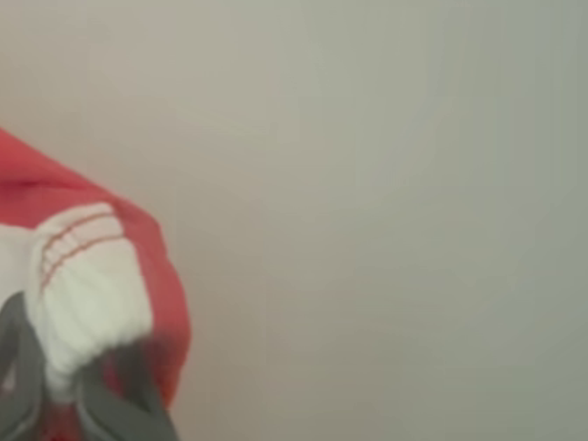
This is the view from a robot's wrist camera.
Prompt: What distance separates the spot at (x=336, y=315) from the camera in centimeters? Format: JSON
Response: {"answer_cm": 25.9}

Prompt: How far into the scene is the spot at (x=164, y=52), counting from the camera in centimeters? Format: JSON
Response: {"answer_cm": 24.4}

Prompt: What is the depth value of the spot at (x=115, y=163) in centimeters? Format: JSON
Response: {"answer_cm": 26.2}

Prompt: How far from the spot at (x=403, y=210) is the spot at (x=441, y=423) in centimeters? Format: JSON
Response: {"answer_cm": 8.0}

Prompt: What's the depth of the spot at (x=441, y=423) in this frame in centimeters? Format: JSON
Response: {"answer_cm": 26.1}

Prompt: If I'm looking through this camera, how far away is the spot at (x=223, y=164) in centimeters? Format: JSON
Response: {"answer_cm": 25.2}

